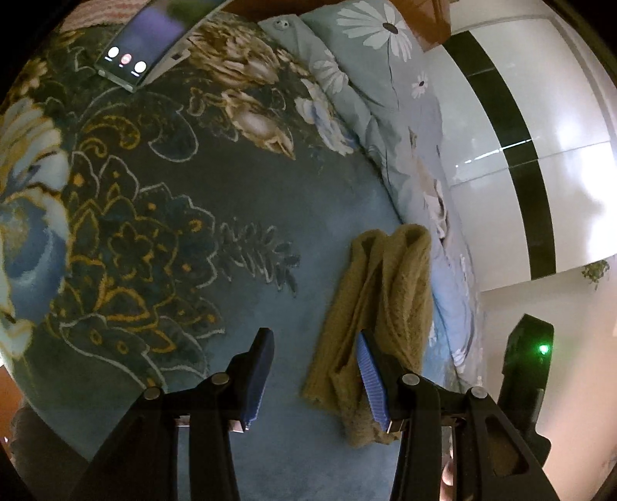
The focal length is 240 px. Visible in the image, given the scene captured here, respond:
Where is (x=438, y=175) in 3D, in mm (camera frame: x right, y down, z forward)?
(658, -496, 1038)

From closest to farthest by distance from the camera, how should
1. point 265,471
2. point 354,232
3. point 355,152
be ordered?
point 265,471 < point 354,232 < point 355,152

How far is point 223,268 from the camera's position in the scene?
0.187 metres

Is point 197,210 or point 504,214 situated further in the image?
point 504,214

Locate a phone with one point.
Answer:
(134,54)

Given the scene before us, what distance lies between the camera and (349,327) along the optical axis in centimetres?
25.7

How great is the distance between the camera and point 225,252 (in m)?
0.191

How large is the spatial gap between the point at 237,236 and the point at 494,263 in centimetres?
211.4

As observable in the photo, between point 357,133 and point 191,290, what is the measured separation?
458 mm

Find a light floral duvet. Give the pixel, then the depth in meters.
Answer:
(385,108), 0.411 meters

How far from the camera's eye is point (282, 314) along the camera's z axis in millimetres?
222

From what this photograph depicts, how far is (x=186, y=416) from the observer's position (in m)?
0.061

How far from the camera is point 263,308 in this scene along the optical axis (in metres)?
0.207

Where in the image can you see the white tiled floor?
(559,162)

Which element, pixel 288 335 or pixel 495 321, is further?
pixel 495 321

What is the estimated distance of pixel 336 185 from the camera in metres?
0.354

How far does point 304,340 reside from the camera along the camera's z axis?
0.234 m

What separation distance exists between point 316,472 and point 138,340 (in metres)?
0.229

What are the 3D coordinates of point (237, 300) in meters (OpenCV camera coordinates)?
(-0.061, 0.024, 0.190)
